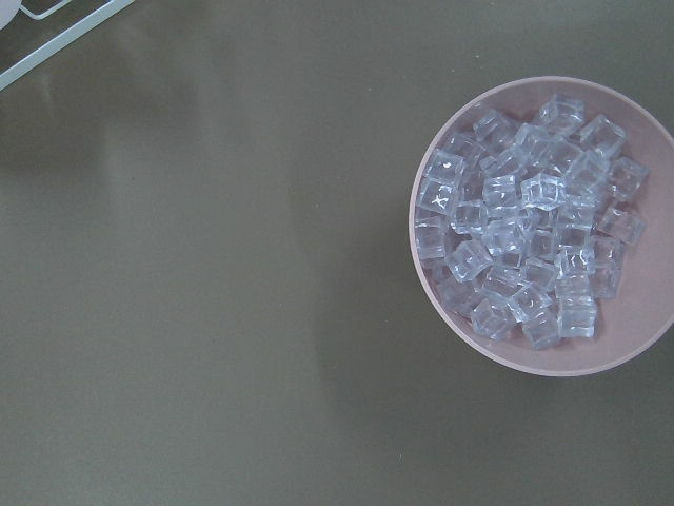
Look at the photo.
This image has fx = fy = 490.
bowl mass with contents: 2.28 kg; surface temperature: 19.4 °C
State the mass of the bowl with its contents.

2.28 kg

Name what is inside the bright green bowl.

The bowl is pink, not green; it holds clear cubes.

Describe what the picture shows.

A pink bowl of clear, ice-like cubes sits on a plain grey-brown surface, with part of a pale bar in the top left corner.

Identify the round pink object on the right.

A bowl.

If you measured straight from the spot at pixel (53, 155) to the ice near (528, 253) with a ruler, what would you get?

About 39.2 centimeters.

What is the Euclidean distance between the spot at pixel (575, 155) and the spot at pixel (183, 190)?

About 30.7 centimeters.

